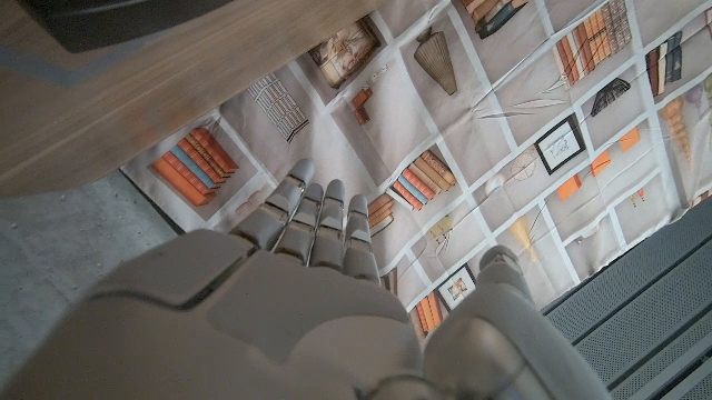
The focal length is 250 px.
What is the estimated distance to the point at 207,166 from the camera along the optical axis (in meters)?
0.525

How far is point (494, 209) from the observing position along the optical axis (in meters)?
0.646

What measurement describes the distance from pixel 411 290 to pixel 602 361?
4.207 feet

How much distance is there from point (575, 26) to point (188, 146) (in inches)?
35.00

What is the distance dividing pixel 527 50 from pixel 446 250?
47.1 centimetres

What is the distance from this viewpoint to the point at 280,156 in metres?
0.546

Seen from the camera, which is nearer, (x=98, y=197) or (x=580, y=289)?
(x=98, y=197)

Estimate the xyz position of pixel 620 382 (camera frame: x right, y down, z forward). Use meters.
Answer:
(1.247, 0.773, 1.187)

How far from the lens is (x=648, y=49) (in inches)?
23.56

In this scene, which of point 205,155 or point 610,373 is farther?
point 610,373

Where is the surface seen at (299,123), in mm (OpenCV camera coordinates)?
(-131, -169, 532)

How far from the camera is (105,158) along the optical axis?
40.7cm

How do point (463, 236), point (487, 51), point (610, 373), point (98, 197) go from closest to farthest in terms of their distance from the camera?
point (98, 197), point (487, 51), point (463, 236), point (610, 373)

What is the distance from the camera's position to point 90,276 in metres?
0.392

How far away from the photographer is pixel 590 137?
2.079ft

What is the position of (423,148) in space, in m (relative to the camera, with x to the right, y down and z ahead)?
(0.149, -0.133, 0.586)

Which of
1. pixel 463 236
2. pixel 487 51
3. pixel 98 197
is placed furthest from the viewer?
pixel 463 236

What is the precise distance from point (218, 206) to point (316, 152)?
243mm

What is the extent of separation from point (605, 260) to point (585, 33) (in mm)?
579

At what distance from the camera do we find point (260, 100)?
51.3 cm

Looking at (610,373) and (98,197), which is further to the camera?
(610,373)

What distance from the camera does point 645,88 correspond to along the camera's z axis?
2.045ft

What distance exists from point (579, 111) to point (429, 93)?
1.272 feet
